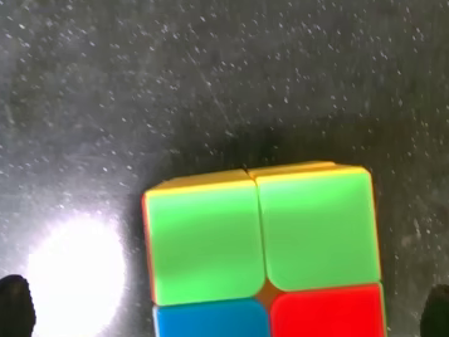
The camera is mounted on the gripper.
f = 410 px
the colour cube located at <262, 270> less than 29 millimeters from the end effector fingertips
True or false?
true
